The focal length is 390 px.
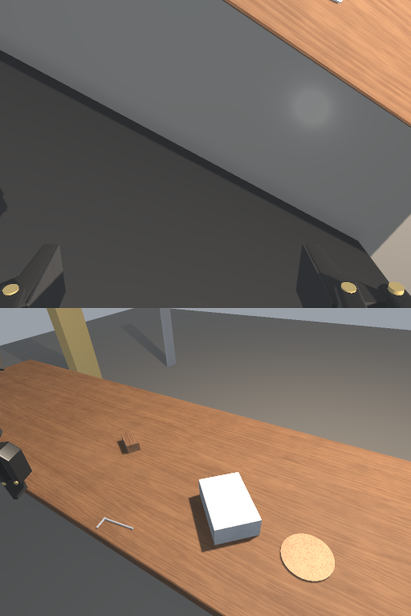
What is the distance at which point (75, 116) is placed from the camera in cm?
81.2

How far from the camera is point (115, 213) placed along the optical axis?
592 millimetres

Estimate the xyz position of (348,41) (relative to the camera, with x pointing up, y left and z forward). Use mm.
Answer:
(91, -116, 326)

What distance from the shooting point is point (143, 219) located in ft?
2.05

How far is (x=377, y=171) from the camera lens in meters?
1.12

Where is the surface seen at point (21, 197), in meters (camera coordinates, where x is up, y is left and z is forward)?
(-0.058, 0.239, 0.501)

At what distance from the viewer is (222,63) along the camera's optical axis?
0.95 m

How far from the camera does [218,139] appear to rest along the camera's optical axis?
3.387ft

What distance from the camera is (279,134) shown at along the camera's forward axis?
3.427ft

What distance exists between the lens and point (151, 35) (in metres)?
0.91

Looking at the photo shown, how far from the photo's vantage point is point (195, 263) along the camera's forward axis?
23.69 inches

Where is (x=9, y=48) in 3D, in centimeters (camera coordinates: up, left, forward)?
(24.1, 44.9, 89.0)
